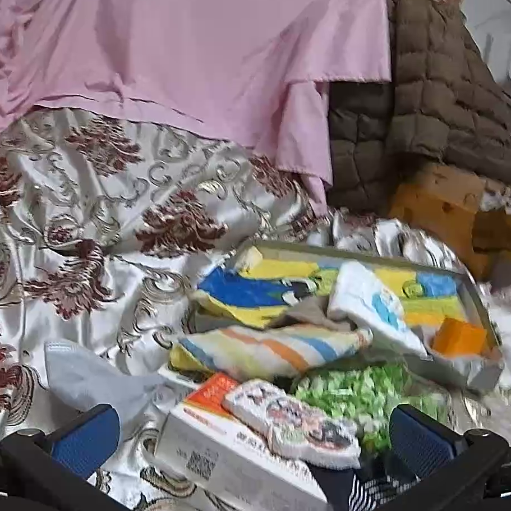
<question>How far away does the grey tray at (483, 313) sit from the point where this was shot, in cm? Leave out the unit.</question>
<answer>51.2</answer>
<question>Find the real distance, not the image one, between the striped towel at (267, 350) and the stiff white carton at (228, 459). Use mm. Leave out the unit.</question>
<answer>103</answer>
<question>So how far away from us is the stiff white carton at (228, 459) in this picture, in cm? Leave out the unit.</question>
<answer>25.8</answer>
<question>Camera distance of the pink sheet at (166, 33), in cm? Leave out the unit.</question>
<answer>97.0</answer>
